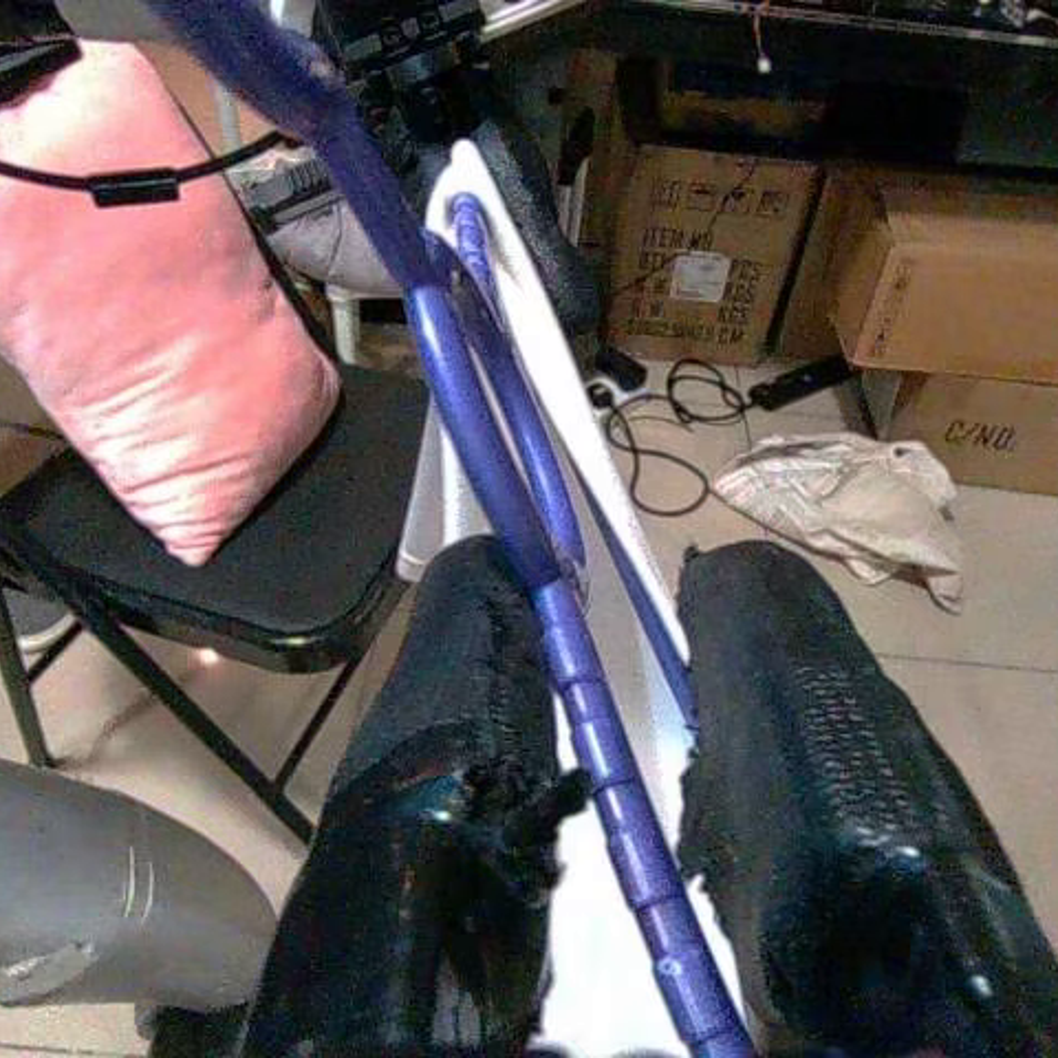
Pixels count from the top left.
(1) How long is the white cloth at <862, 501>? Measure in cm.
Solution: Around 33.2 centimeters long.
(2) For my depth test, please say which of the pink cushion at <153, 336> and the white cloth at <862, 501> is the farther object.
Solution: The white cloth is more distant.
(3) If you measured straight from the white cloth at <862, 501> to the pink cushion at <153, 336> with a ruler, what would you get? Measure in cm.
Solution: The distance is about 94.3 centimeters.
